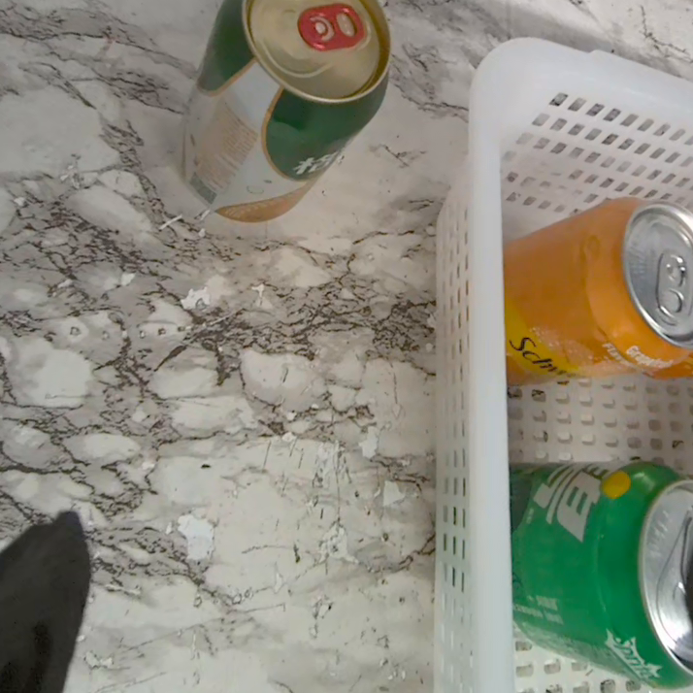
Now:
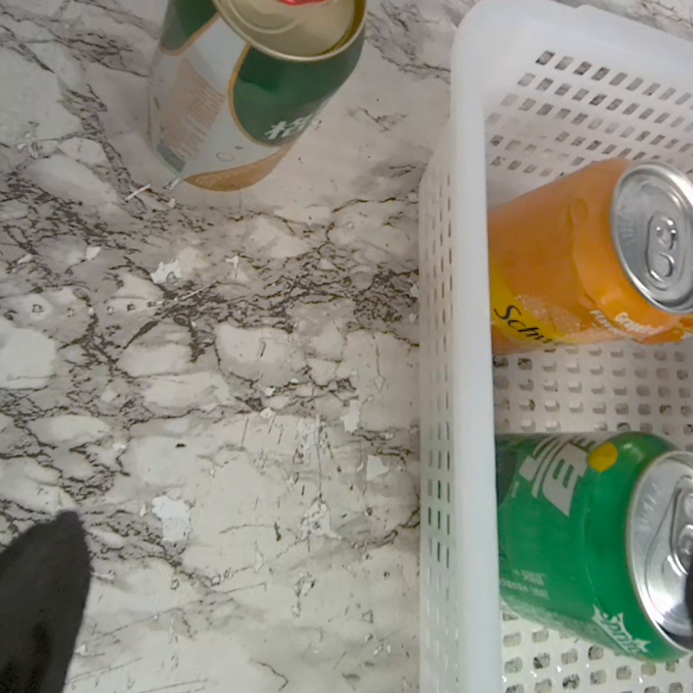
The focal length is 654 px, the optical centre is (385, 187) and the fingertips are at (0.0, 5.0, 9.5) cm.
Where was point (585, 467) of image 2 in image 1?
[598, 494]
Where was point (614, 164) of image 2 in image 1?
[626, 202]
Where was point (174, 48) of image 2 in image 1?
[211, 88]
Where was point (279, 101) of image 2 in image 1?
[307, 139]
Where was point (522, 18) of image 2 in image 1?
[538, 63]
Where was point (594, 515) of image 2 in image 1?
[606, 541]
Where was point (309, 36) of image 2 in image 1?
[338, 79]
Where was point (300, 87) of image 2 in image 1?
[327, 126]
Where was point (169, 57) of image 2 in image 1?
[206, 97]
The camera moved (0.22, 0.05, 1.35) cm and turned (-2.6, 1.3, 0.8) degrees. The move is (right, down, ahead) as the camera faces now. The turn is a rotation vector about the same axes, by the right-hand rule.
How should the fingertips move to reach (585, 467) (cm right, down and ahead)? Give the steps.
Match in image 1: (598, 494)
Lens distortion: small, but non-square pixels can throw off triangulation
Depth ~ 21.7 cm
Right of the camera ~ 6.6 cm
Down from the camera ~ 8.7 cm
Offset = (right, down, depth) - fingertips = (6.6, 8.7, 21.7) - (0.0, 5.0, 9.5) = (6.6, 3.7, 12.2) cm
If I closed now, would that point be between the fingertips? no
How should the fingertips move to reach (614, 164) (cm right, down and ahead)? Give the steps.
Match in image 1: (626, 202)
Lens distortion: small
Corrected for the turn = (626, 202) rotated by (2.6, -1.3, -0.8) degrees = (609, 169)
Disparity in x = 609 - 614 = -5 px, too small to triangulate
Depth ~ 24.1 cm
Right of the camera = (x - centre x) * depth / focal length = (614 - 385) * 24.1 / 654 = 8.4 cm
Down from the camera = (y - centre y) * depth / focal length = (164 - 187) * 24.1 / 654 = -0.8 cm
Offset = (right, down, depth) - fingertips = (8.4, -0.8, 24.1) - (0.0, 5.0, 9.5) = (8.4, -5.8, 14.6) cm
If I closed now, would that point be between the fingertips? no
